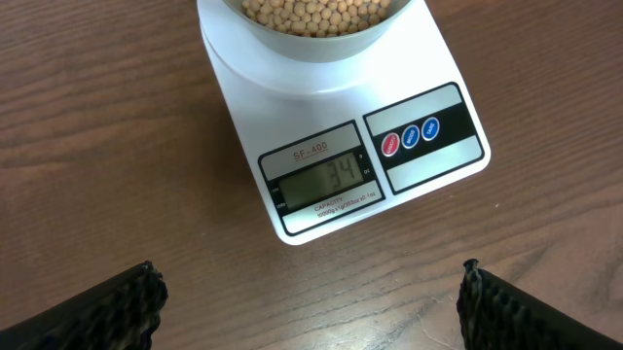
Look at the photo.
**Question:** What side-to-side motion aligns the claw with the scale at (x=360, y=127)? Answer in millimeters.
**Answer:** Right by 31 mm.

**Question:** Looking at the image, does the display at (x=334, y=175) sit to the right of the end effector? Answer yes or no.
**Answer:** Yes.

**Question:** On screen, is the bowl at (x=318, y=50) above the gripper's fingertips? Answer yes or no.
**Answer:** Yes.

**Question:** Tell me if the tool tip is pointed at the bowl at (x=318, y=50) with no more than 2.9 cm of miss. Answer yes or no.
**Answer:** No.

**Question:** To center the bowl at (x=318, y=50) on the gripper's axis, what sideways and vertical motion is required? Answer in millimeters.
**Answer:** Right by 3 mm, up by 59 mm.

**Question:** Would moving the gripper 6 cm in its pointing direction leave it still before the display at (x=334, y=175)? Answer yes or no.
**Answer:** Yes.

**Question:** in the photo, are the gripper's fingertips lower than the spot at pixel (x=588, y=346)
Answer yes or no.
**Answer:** No.

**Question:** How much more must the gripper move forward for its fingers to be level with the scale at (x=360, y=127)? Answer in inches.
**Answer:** Approx. 5.0 in.

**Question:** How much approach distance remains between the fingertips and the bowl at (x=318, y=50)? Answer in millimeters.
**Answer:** Approx. 102 mm.

